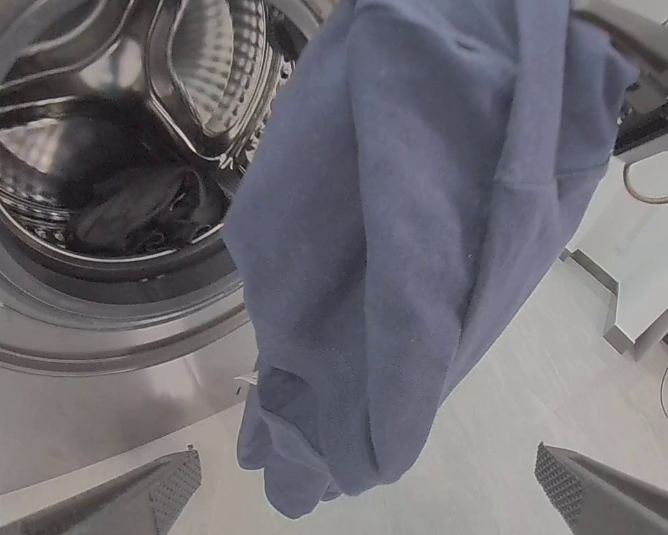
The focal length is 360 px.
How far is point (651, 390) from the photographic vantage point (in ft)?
4.269

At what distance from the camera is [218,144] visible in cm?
60.1

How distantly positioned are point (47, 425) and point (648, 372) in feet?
7.582

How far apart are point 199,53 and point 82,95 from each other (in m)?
0.176

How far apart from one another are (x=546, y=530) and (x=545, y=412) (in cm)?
38.3

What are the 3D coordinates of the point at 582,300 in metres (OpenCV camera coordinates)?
(1.418, 0.186, 1.758)

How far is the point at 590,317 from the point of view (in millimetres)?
1623

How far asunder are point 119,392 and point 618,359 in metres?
1.959

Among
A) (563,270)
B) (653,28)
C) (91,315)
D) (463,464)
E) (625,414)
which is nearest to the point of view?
(653,28)

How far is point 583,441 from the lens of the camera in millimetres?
863

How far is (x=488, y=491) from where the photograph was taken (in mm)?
642

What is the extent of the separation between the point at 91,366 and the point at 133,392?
8.3 centimetres

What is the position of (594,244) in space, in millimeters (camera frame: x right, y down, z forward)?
(1843, -175, 2149)

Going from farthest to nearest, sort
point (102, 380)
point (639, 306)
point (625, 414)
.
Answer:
point (639, 306) > point (625, 414) > point (102, 380)

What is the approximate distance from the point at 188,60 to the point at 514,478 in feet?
3.398

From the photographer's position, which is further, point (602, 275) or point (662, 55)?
point (602, 275)

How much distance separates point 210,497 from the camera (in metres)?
0.475

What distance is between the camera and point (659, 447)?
3.203 ft

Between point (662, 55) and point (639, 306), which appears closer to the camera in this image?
point (662, 55)

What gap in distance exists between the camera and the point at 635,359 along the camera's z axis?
4.879ft

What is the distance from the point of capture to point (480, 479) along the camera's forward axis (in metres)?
0.661

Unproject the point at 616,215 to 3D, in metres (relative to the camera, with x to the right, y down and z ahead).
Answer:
(1.901, -0.362, 1.980)

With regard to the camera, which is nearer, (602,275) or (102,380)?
(102,380)
